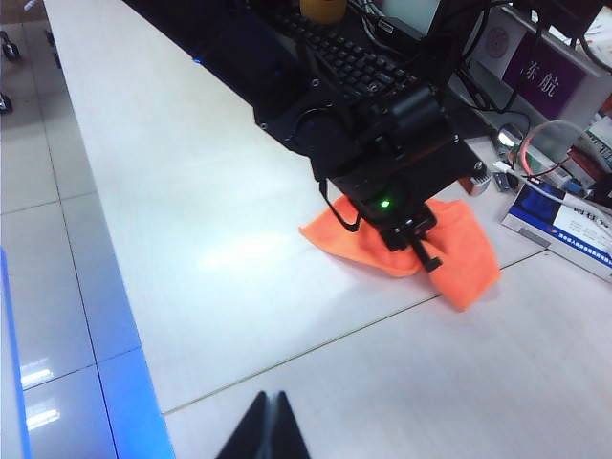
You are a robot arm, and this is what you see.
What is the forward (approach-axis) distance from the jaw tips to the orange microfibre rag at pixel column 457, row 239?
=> about 14.2 in
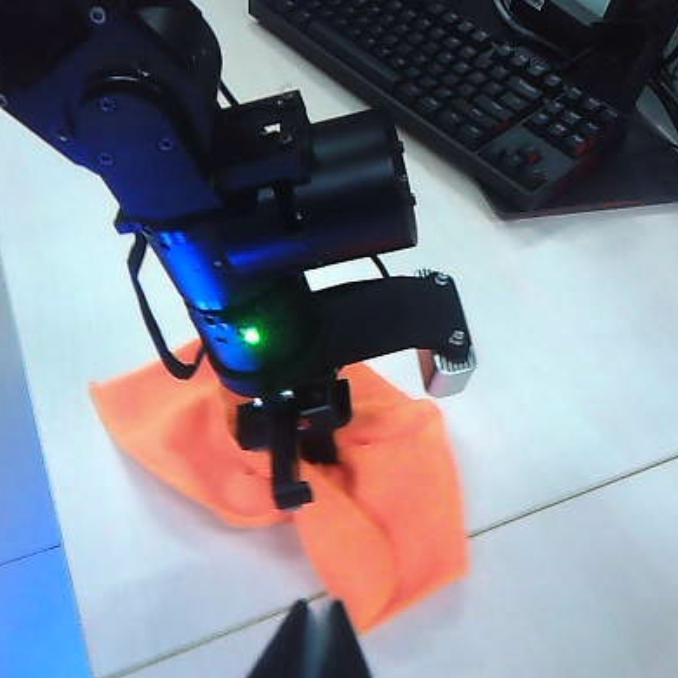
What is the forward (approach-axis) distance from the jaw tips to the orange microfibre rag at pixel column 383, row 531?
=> about 9.7 in
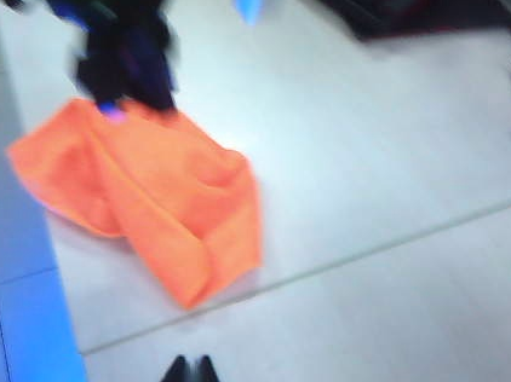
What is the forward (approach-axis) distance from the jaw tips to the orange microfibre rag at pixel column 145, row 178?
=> about 11.9 in
